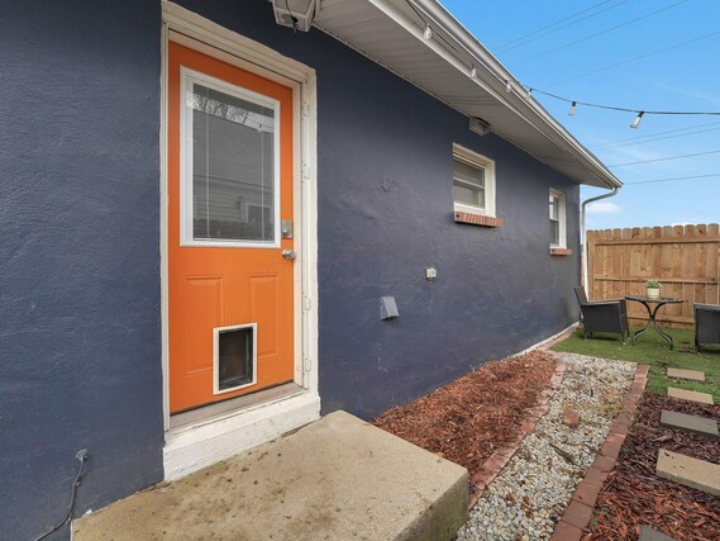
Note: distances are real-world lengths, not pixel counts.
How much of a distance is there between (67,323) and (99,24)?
1.36m

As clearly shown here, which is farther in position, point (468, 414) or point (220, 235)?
point (468, 414)

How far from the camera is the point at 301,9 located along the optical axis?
6.27ft

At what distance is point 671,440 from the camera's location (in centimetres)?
250

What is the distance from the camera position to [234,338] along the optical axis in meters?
2.13

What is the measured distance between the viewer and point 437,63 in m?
2.78

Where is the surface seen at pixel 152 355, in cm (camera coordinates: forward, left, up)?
(162, 104, -42)

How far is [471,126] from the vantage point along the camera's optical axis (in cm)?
391

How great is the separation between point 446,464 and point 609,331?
491 centimetres

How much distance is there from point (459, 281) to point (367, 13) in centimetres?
257

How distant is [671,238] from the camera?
22.1ft

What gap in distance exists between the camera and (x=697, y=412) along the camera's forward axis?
2.94 metres

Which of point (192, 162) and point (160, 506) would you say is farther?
point (192, 162)

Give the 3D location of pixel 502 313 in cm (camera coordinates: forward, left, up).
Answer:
(445, -185, -56)

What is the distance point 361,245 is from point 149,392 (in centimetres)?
168

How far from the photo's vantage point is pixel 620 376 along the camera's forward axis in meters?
3.78

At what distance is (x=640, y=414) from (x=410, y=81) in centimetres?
349

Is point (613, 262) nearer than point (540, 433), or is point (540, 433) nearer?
point (540, 433)

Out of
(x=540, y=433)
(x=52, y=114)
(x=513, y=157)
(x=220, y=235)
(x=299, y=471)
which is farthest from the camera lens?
(x=513, y=157)

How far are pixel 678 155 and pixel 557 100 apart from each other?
56.1 ft

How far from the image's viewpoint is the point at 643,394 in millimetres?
3287

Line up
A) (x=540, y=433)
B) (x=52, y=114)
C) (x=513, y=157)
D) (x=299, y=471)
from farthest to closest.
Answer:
(x=513, y=157), (x=540, y=433), (x=299, y=471), (x=52, y=114)

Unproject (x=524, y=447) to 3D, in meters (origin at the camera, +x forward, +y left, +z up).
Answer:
(2.38, -1.13, -1.23)
